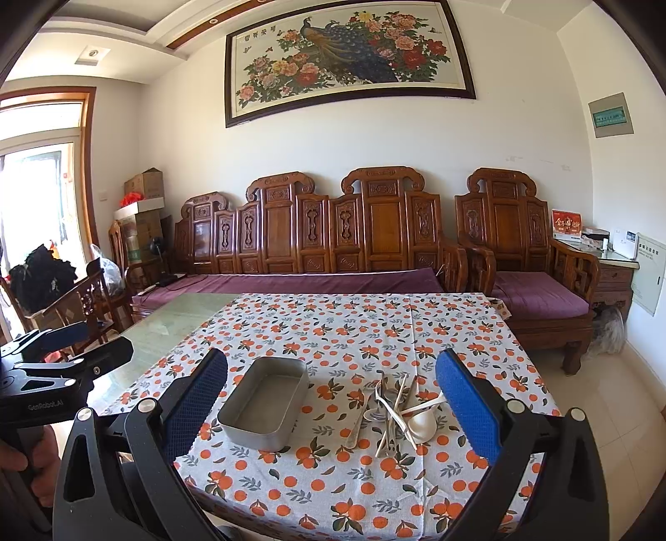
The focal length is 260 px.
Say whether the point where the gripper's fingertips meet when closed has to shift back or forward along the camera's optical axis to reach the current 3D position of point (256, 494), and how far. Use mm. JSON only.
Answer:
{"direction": "forward", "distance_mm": 142}

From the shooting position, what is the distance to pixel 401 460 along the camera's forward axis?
0.32 meters

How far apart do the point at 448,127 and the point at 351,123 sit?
633 mm

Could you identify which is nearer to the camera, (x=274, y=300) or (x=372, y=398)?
(x=372, y=398)

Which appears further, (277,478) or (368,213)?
(368,213)

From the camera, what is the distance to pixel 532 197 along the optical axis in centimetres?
123.0

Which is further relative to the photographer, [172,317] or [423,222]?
[423,222]

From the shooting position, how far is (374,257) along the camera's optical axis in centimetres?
156.0

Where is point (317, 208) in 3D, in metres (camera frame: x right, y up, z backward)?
(-0.090, 0.472, -1.623)

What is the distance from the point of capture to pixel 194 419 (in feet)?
0.25

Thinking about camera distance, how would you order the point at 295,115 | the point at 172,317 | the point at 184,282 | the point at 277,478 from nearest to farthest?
the point at 277,478 → the point at 172,317 → the point at 295,115 → the point at 184,282

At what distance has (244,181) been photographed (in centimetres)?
174.2

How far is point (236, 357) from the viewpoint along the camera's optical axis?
629 mm

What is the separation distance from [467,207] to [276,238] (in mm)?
1274

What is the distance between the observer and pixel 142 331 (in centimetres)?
77.8

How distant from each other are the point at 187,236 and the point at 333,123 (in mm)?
1477

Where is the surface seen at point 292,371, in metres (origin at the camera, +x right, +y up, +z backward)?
(-0.085, -0.199, -0.534)

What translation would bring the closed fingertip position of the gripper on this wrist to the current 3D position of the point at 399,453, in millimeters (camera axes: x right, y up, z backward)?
(107, -239, -202)

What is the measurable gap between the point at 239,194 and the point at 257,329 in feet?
4.53

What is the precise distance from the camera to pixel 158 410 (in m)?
0.06

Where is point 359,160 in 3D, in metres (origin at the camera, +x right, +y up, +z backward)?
(0.176, 0.776, -1.519)

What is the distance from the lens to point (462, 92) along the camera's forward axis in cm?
116.6

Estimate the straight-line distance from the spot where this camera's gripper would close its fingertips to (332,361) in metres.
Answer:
0.49

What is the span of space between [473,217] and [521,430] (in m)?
1.62

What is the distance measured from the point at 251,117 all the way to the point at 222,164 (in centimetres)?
43.9

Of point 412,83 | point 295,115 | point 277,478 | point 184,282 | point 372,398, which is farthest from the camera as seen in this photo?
point 184,282

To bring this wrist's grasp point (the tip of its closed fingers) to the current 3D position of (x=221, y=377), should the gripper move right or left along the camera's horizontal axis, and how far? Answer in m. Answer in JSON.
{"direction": "left", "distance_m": 0.052}
